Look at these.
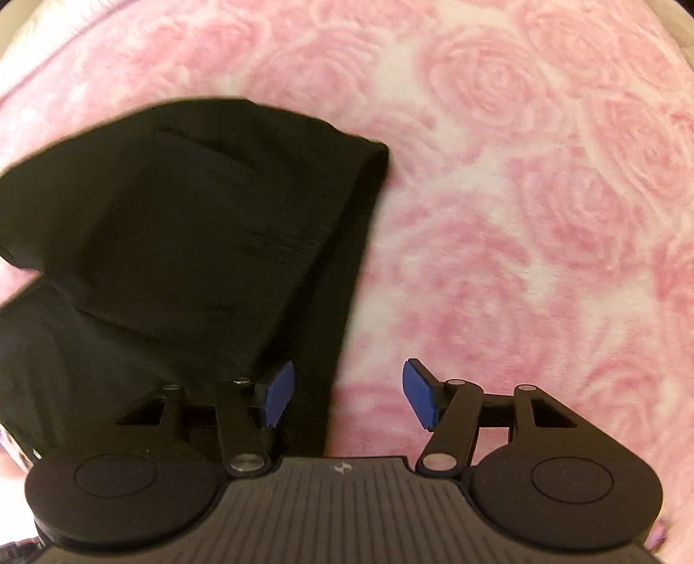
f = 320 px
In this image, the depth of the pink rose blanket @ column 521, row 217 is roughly 0.167 meters.
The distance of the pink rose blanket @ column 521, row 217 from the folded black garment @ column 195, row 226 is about 0.196 meters.
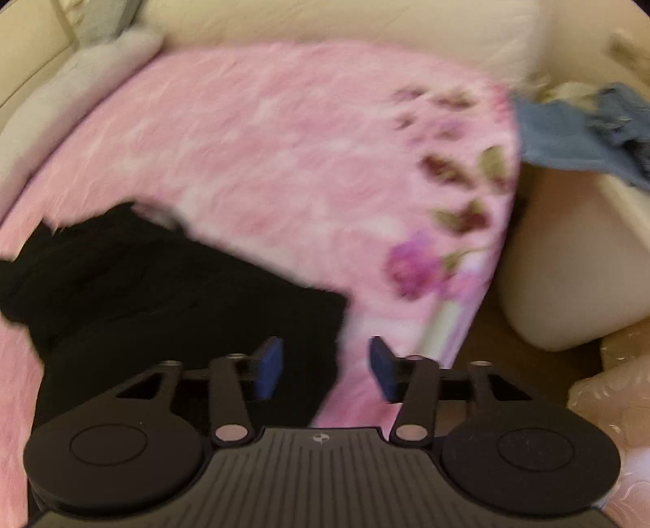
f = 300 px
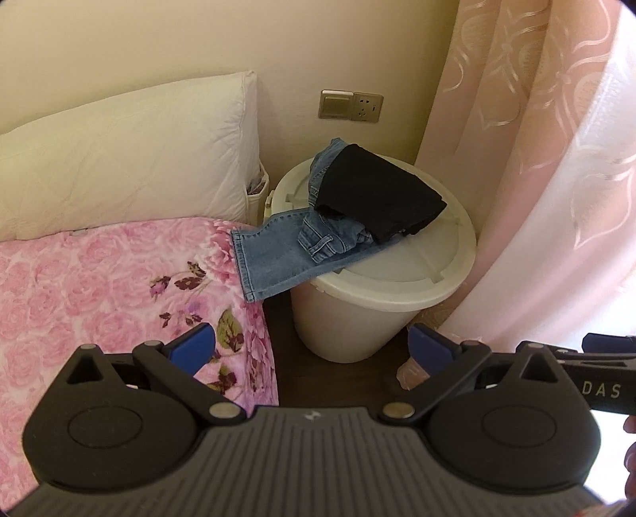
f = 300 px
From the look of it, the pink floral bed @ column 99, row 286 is 0.519 meters from the camera.
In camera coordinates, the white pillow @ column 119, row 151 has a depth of 0.516 meters.
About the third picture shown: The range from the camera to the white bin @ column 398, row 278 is 0.564 meters.
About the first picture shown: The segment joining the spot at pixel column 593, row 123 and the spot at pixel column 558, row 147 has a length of 0.047 meters.
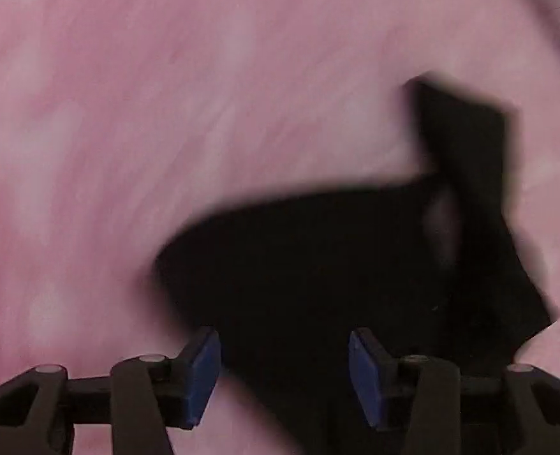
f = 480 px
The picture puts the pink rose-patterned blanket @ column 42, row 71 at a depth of 0.179 meters.
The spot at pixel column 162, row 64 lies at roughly 0.218 meters from the camera.
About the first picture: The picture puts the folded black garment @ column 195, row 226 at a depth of 0.184 meters.
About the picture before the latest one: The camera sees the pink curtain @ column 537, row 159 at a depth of 0.406 meters.
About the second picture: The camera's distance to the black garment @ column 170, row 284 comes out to 0.217 meters.
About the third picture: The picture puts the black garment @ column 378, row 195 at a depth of 0.557 meters.
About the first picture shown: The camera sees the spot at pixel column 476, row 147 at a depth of 0.180 meters.
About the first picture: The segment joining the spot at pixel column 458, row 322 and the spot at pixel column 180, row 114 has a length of 0.259 meters.
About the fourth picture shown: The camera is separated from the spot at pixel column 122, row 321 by 0.206 meters.
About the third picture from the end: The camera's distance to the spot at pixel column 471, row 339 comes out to 0.753 meters.
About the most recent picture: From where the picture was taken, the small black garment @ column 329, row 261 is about 0.284 meters away.
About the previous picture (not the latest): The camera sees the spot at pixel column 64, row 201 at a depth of 0.537 meters.
